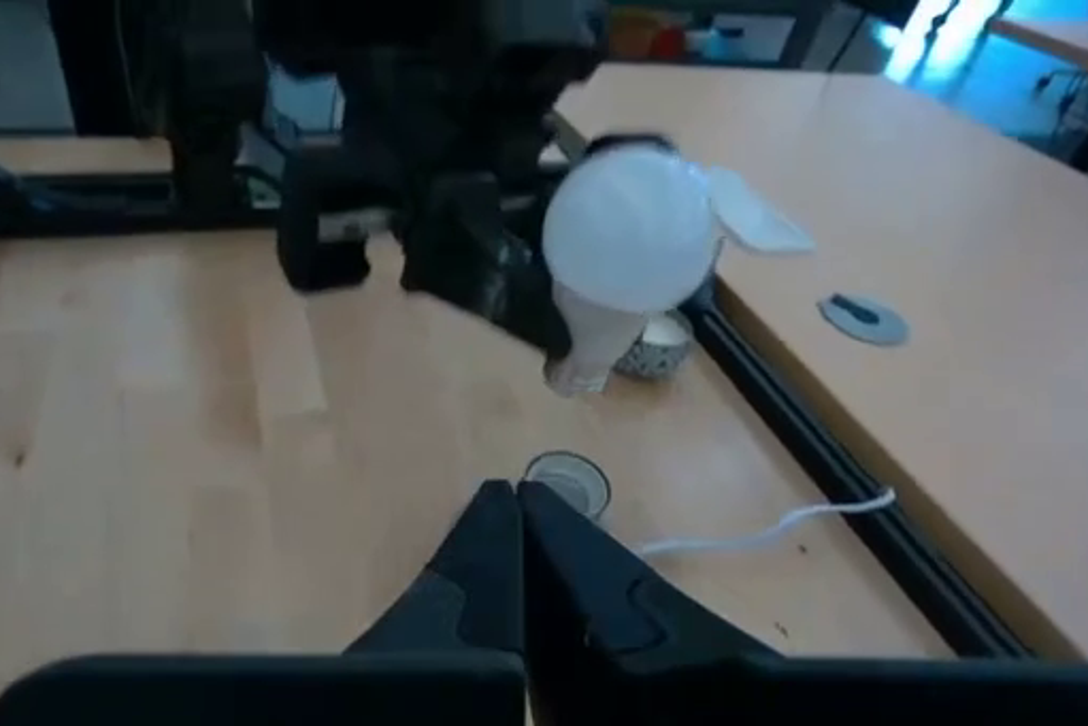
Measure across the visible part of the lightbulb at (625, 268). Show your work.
Physical size ~ 5.6 cm
Endpoints: (550, 270), (712, 267)
Size in the image = sqrt((712 - 550)**2 + (270 - 267)**2) = 162 px
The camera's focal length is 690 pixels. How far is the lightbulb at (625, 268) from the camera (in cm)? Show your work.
Distance = focal length * physical size / size in the image = 690 * 5.6 / 162 = 23.9 cm
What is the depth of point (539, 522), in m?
0.09
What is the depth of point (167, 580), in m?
0.35
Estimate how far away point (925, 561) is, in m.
0.40
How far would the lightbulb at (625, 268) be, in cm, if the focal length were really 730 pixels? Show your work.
Distance = focal length * physical size / size in the image = 730 * 5.6 / 162 = 25.2 cm
